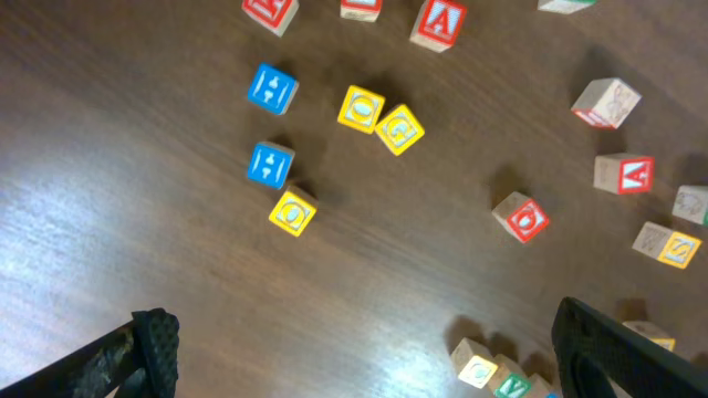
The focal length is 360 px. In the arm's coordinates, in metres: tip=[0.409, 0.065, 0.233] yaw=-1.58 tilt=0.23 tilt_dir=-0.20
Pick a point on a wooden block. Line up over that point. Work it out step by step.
Wooden block: at (608, 100)
Where the gripper would land: (341, 177)
Offset right in the image ≈ 0.220 m
Offset up in the image ≈ 0.070 m
Image right, in the arm's axes = (cos(yaw), sin(yaw)) = (cos(-1.58), sin(-1.58)) = (-0.009, -1.000)
Image up, in the arm's axes = (-sin(yaw), cos(yaw)) = (1.000, -0.009)
Move = offset right · image right + offset up · image up = 0.220 · (-0.009, -1.000) + 0.070 · (1.000, -0.009) = (0.068, -0.221) m
New position = tip + move = (0.409, 0.065) + (0.068, -0.221) = (0.477, -0.156) m
Length of the move = √(0.068² + (-0.221)²) = 0.231 m
Lined up before moving (within 0.02 m)? 0.231 ≥ 0.02, so no
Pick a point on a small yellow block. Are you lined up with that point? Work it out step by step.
Small yellow block: at (362, 106)
Where the gripper would land: (341, 177)
Offset right in the image ≈ 0.015 m
Offset up in the image ≈ 0.063 m
Image right, in the arm's axes = (cos(yaw), sin(yaw)) = (cos(-1.58), sin(-1.58)) = (-0.009, -1.000)
Image up, in the arm's axes = (-sin(yaw), cos(yaw)) = (1.000, -0.009)
Move = offset right · image right + offset up · image up = 0.015 · (-0.009, -1.000) + 0.063 · (1.000, -0.009) = (0.063, -0.016) m
New position = tip + move = (0.409, 0.065) + (0.063, -0.016) = (0.472, 0.049) m
Length of the move = √(0.063² + (-0.016)²) = 0.065 m
Lined up (within 0.02 m)? 0.065 ≥ 0.02, so no
